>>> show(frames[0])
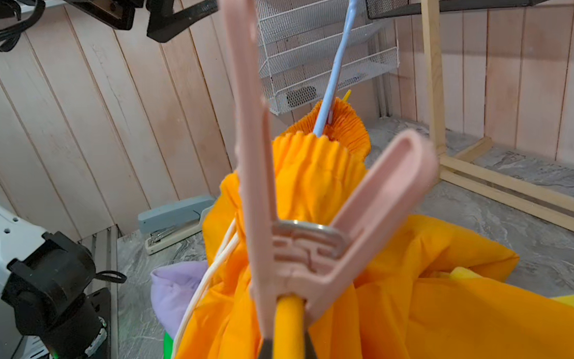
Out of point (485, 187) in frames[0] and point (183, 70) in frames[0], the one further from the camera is point (183, 70) in frames[0].
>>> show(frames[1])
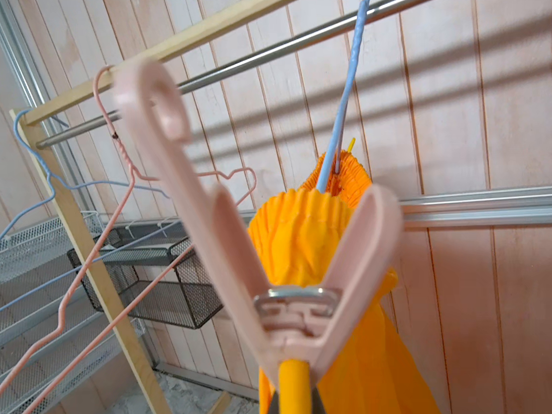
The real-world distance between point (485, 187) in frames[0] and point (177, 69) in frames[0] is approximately 61.5 centimetres.
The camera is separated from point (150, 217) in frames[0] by 61.8 centimetres.
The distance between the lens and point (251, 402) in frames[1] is 70.8 centimetres.
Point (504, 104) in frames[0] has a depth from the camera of 66.0 centimetres.
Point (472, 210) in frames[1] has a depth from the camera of 36.8 centimetres.
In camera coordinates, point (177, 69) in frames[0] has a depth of 72.0 centimetres.
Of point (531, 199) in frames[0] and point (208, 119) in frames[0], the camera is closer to point (531, 199) in frames[0].
